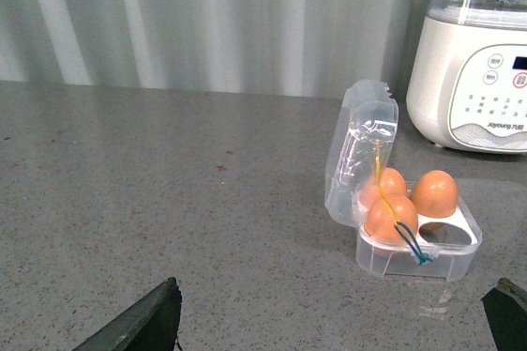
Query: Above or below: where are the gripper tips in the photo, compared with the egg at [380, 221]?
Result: below
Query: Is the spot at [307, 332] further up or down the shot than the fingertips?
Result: down
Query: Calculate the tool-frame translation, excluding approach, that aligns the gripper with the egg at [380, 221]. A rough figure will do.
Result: 55 mm to the right, then 83 mm down
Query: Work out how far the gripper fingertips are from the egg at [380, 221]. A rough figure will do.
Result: 200 mm
